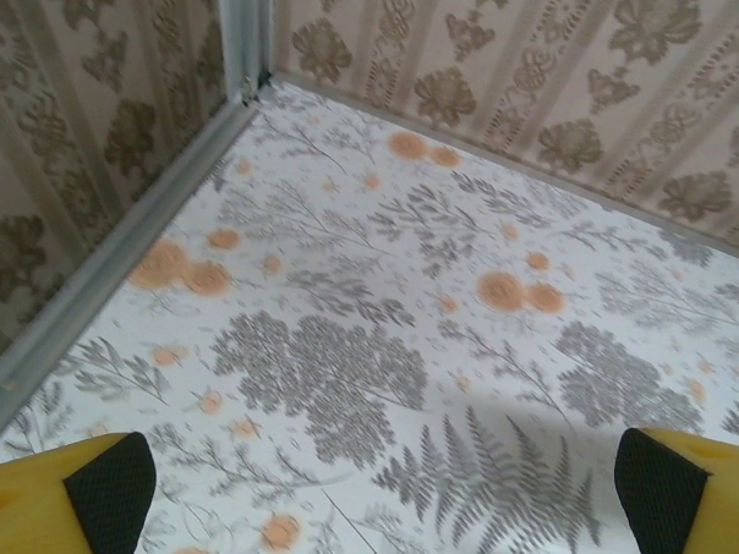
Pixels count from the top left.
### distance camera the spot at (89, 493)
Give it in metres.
That's 0.077 metres.

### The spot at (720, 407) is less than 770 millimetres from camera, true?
yes

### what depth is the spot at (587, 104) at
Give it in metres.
Close to 0.457 metres.

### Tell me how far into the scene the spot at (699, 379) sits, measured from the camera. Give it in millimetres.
That's 396 millimetres.

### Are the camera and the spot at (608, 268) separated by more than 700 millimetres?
no

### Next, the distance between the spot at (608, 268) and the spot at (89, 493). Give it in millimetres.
approx 460 millimetres

